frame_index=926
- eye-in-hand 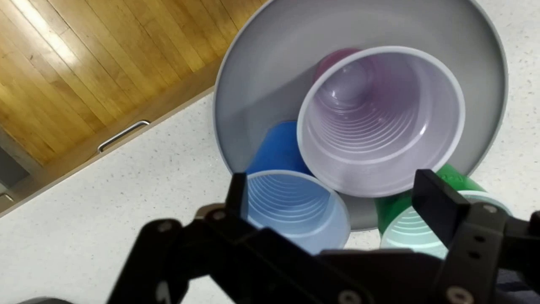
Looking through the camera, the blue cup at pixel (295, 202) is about 281 mm away.
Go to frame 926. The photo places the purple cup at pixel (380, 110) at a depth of 263 mm.
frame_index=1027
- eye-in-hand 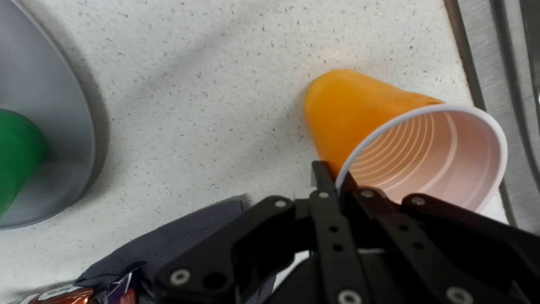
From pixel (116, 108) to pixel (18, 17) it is 85 mm.
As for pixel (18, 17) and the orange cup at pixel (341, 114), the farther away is pixel (18, 17).
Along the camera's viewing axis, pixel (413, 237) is 91 mm out.
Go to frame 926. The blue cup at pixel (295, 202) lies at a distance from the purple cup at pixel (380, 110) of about 110 mm.
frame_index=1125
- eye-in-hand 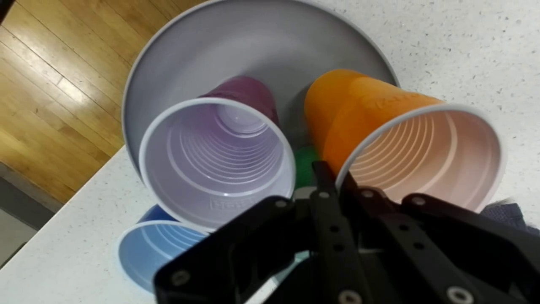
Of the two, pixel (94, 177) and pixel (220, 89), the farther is pixel (94, 177).
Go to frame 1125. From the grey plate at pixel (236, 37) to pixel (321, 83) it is 82 mm.
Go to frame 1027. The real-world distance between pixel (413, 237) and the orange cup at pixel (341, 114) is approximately 92 mm.
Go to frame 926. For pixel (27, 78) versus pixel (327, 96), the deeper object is pixel (27, 78).
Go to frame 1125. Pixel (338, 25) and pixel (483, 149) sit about 141 mm from each other.
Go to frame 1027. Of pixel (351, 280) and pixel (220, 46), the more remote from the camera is pixel (220, 46).
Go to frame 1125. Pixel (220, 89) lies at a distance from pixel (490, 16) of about 221 mm.
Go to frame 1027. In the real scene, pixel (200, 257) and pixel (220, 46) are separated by 180 mm, point to point.
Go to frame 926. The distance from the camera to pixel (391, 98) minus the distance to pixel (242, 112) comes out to -53 mm.
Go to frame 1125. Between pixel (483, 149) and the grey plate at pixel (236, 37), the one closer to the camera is pixel (483, 149).
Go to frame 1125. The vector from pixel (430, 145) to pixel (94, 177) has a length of 333 mm.
